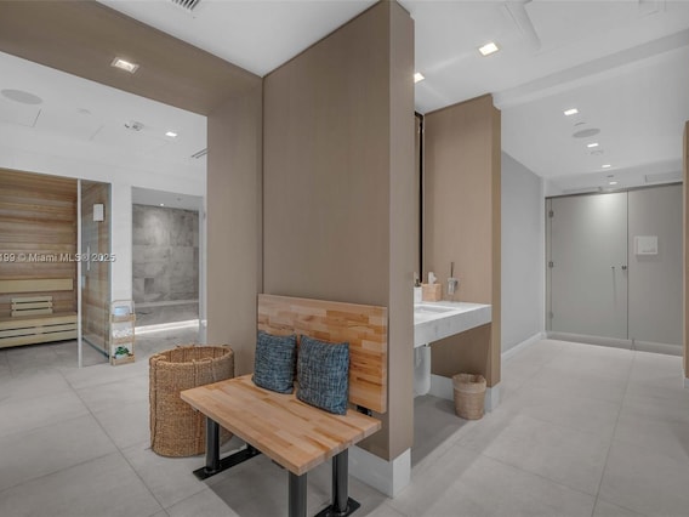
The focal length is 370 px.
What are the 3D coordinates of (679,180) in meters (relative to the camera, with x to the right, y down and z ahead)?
(4.88, -1.14, 5.37)

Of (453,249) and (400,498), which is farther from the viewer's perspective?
(453,249)

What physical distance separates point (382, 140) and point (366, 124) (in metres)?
0.16

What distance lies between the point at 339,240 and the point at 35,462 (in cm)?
237

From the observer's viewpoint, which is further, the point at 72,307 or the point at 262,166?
the point at 72,307

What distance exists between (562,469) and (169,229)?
858 cm

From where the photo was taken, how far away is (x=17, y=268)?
18.1 ft

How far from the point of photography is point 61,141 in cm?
433

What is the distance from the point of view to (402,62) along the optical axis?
2.05m

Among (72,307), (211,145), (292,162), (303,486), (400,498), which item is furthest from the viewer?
(72,307)

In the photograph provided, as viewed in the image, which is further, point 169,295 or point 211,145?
point 169,295

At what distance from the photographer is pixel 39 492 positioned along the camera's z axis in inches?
82.0

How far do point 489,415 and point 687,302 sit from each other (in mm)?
2482

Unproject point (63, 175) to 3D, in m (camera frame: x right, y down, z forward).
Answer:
(-3.28, -0.97, 4.39)

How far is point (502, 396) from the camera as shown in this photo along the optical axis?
3518 mm

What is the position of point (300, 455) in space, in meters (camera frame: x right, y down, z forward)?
(-0.18, 0.82, 1.54)

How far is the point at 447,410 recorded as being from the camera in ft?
10.4

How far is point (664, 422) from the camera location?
116 inches

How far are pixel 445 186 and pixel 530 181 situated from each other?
2.86 metres

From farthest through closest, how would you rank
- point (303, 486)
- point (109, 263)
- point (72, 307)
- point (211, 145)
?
point (72, 307) → point (109, 263) → point (211, 145) → point (303, 486)

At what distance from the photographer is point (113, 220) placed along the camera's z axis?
4.83 meters

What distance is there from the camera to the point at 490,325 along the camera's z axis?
3192 millimetres

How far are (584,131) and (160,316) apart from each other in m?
7.68
